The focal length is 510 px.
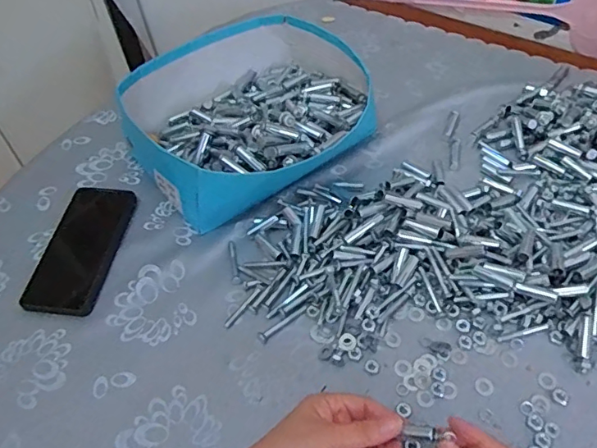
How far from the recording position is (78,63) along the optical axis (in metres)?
1.293

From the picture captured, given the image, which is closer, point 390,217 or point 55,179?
point 390,217

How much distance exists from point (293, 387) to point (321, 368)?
0.104ft

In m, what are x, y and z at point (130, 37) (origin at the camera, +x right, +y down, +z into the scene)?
(-0.446, -0.496, 1.366)

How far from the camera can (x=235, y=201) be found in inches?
21.93

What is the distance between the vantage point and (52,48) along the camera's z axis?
123.3 cm

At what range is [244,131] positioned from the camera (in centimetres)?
59.4

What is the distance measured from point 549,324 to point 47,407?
483 mm

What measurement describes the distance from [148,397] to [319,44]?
20.58 inches

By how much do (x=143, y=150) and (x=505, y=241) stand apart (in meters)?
0.417

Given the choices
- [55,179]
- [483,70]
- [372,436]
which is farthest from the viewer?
[483,70]

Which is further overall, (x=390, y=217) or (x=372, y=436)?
(x=390, y=217)

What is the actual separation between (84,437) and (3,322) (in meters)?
0.159

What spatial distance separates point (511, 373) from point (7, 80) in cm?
122.2

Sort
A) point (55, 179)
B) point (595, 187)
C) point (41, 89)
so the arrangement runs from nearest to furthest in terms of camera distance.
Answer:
point (595, 187) < point (55, 179) < point (41, 89)

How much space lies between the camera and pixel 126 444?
0.450 m

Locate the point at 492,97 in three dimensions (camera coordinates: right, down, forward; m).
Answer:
(0.273, -0.178, 0.722)

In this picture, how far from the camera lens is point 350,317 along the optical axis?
51.2 centimetres

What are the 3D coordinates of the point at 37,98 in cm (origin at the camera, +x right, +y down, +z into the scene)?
(-63.9, -30.8, 125.6)

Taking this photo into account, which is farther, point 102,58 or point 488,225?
point 102,58

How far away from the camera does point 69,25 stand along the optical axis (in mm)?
1235

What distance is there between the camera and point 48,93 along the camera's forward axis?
4.178ft

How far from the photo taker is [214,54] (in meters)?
0.715
